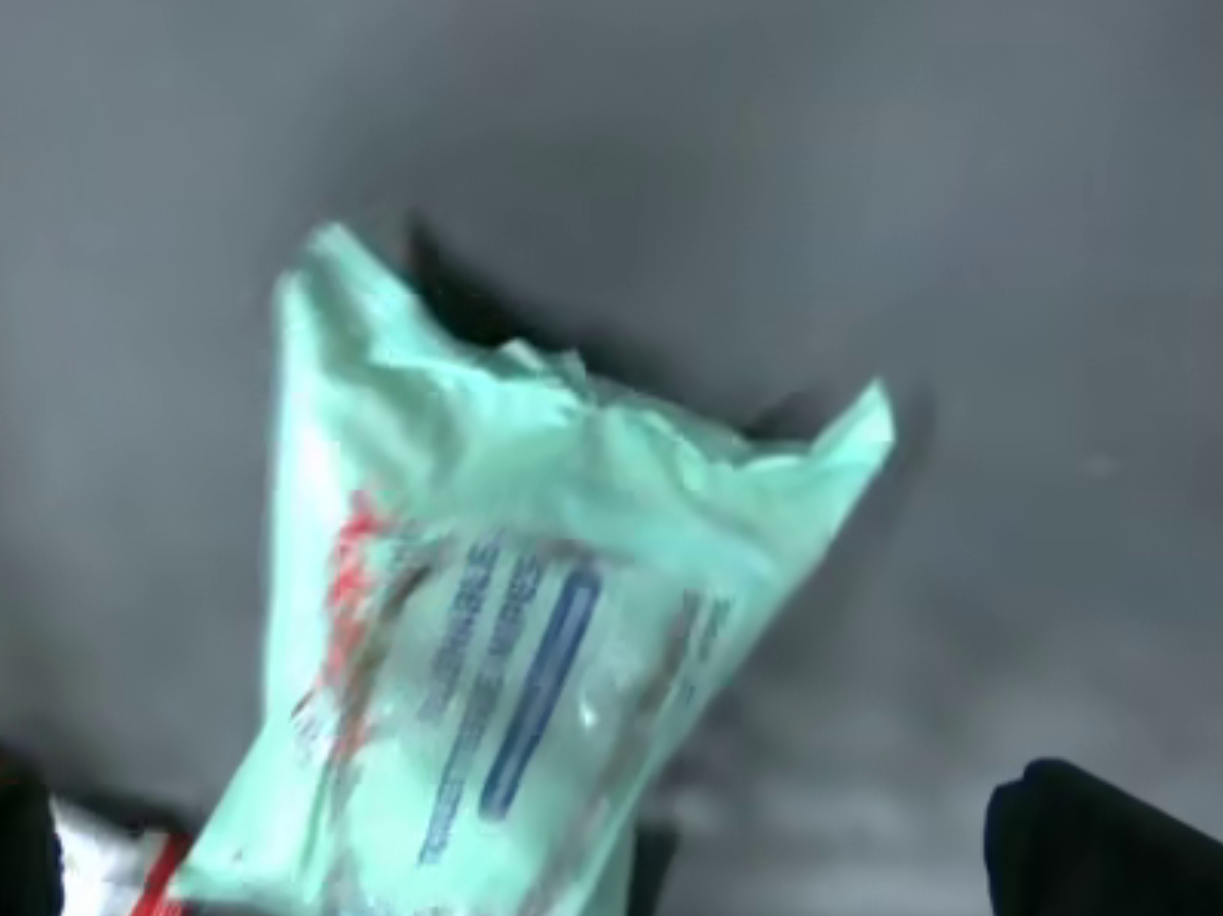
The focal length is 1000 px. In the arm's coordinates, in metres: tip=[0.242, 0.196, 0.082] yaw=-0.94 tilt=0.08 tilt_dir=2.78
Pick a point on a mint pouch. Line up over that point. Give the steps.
Mint pouch: at (547, 543)
Where the gripper would land: (551, 581)
Gap right in the image ≈ -0.001 m
Gap up in the image ≈ 0.003 m
Image right, in the arm's axes = (cos(yaw), sin(yaw)) = (cos(-0.94), sin(-0.94)) = (0.590, -0.808)
Image up, in the arm's axes = (-sin(yaw), cos(yaw)) = (0.808, 0.590)
Move = gap right * image right + gap up * image up = -0.001 * (0.590, -0.808) + 0.003 * (0.808, 0.590) = (0.002, 0.003) m
Target = tip + move = (0.242, 0.196) + (0.002, 0.003) = (0.244, 0.199) m
Distance to move = sqrt(0.002^2 + 0.003^2) = 0.004 m
Lined up to begin with (within 0.02 m)? 0.004 < 0.02, so yes
